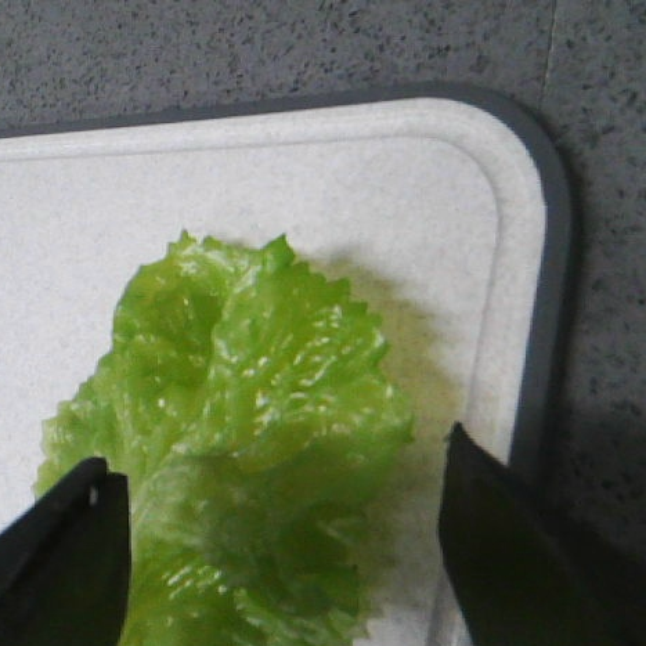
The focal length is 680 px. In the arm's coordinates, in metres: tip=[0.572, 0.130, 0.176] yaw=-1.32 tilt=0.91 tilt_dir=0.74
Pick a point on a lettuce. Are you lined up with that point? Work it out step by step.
Lettuce: at (238, 469)
Going straight down, the gripper lands at: (341, 516)
Error right in the image ≈ -0.022 m
Error up in the image ≈ 0.011 m
Image right, in the arm's axes = (cos(yaw), sin(yaw)) = (cos(-1.32), sin(-1.32)) = (0.248, -0.969)
Image up, in the arm's axes = (-sin(yaw), cos(yaw)) = (0.969, 0.248)
Move = error right × image right + error up × image up = -0.022 × (0.248, -0.969) + 0.011 × (0.969, 0.248) = (0.005, 0.024) m
Target = tip + move = (0.572, 0.130) + (0.005, 0.024) = (0.577, 0.154) m
Distance to move = √(0.005² + 0.024²) = 0.025 m
Lined up (within 0.02 m)? 0.025 ≥ 0.02, so no
